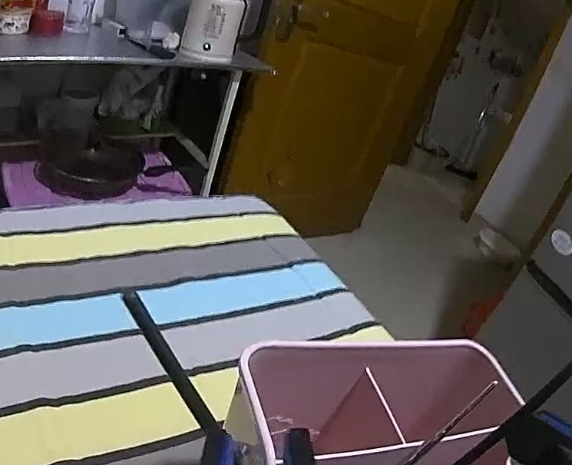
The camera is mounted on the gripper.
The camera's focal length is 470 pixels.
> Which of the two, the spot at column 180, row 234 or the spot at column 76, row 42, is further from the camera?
spot at column 76, row 42
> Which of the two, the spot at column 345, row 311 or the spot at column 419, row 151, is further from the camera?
spot at column 419, row 151
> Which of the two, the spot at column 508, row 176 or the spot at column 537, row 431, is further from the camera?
spot at column 508, row 176
